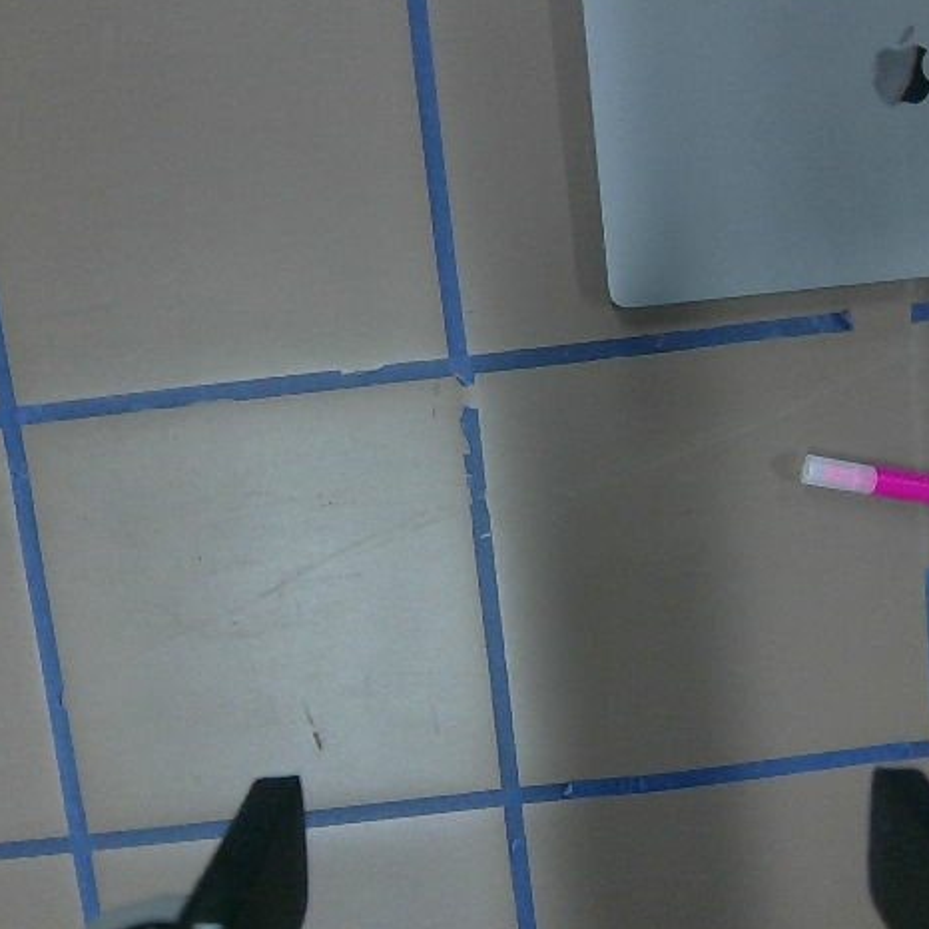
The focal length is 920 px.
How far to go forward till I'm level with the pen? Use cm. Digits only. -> 32.6
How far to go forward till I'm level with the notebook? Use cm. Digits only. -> 32.5
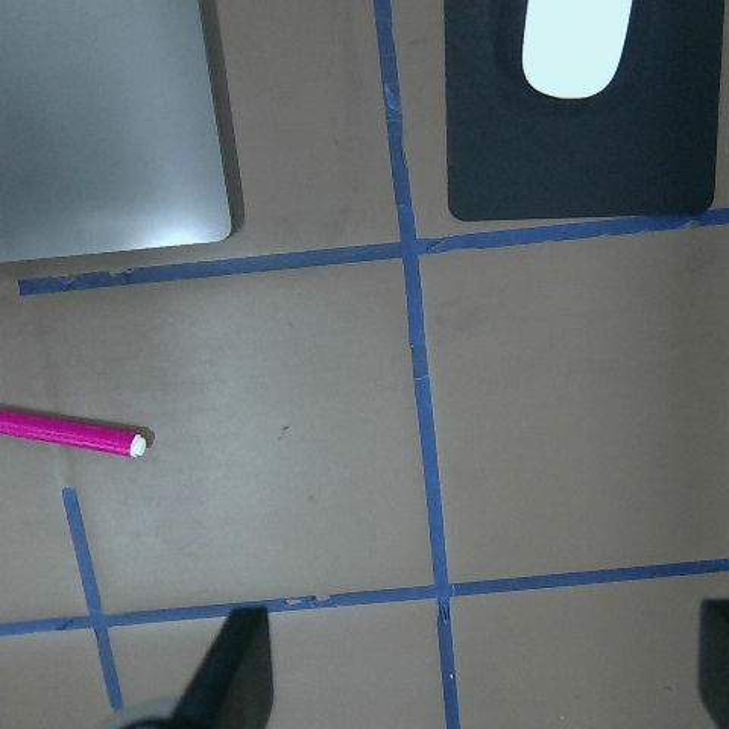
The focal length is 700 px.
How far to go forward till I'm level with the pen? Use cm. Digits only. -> 30.2
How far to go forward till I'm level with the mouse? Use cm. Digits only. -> 27.5
